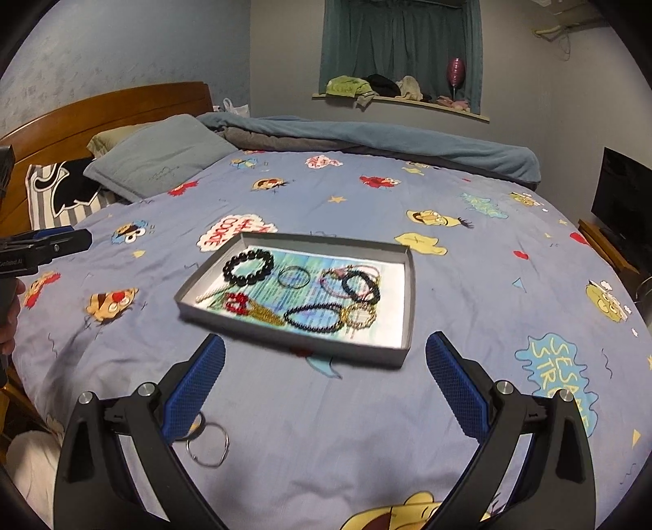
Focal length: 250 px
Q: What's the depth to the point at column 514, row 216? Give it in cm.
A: 55.3 centimetres.
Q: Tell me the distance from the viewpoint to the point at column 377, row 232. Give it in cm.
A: 47.6 centimetres.
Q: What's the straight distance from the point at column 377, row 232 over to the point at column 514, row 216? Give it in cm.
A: 45.5 centimetres.
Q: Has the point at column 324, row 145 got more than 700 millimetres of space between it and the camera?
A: Yes.
